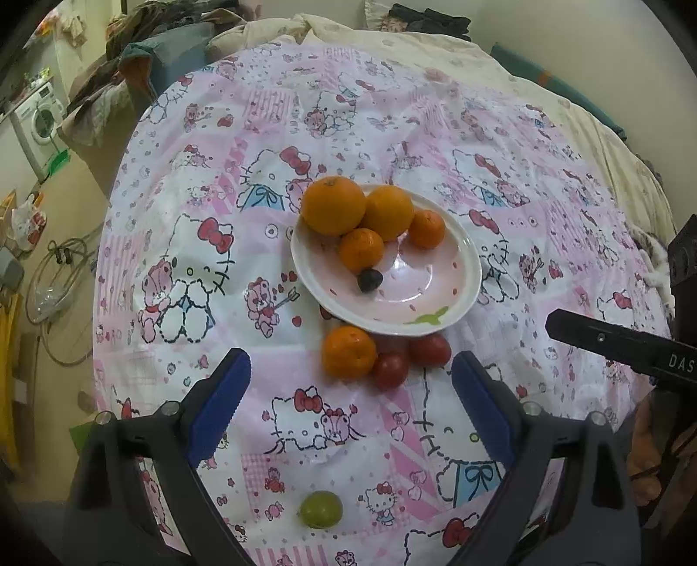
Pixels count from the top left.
Any idea how wide the big orange near (332, 207) is?
a: 12 cm
b: 6 cm
c: 23 cm
b: 6 cm
Tell me the distance from the camera to the pink cartoon-print cloth.
a: 37 cm
b: 22 cm
b: 22 cm
Farther one, the green grape or the big orange near (332, 207)?
a: the big orange
b: the green grape
a: the big orange
If you stretched a string from the pink cartoon-print cloth near (197, 276) straight to the big orange near (332, 207), how long would it be?
a: 14 cm
b: 30 cm
c: 7 cm
d: 62 cm
a: 14 cm
